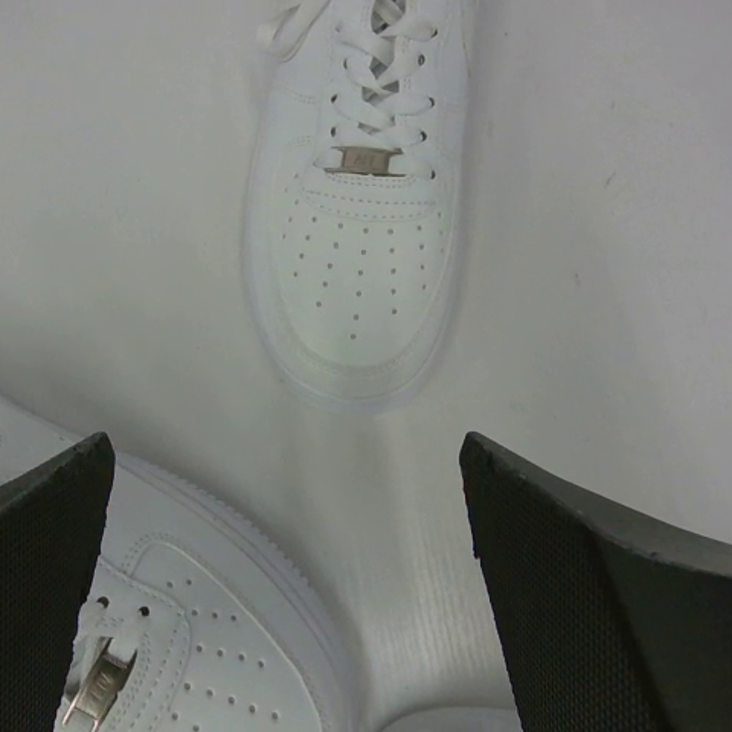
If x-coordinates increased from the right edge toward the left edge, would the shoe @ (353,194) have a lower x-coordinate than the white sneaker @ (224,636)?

yes

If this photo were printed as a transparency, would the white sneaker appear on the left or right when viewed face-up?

left

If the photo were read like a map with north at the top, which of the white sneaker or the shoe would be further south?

the white sneaker

